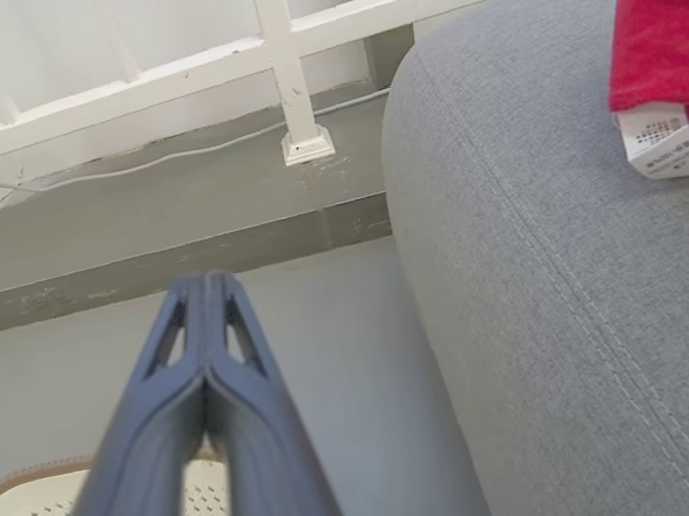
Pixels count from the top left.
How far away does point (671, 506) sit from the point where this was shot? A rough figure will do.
That's 23cm.

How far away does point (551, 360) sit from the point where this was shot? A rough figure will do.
That's 29cm.

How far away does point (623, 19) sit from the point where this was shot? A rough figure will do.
That's 29cm.

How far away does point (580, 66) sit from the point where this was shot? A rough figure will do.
That's 38cm.

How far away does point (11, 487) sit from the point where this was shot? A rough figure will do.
That's 44cm.

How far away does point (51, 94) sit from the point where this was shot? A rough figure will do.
That's 95cm.

